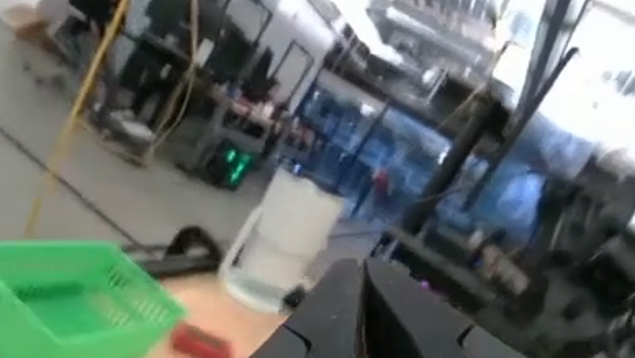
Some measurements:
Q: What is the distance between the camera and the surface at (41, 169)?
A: 297 cm.
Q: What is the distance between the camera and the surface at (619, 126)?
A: 357 cm.
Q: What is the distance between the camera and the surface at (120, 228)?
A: 282 cm.
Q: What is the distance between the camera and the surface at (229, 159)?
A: 452 cm.
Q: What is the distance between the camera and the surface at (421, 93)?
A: 454 cm.
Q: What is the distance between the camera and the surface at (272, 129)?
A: 461 cm.
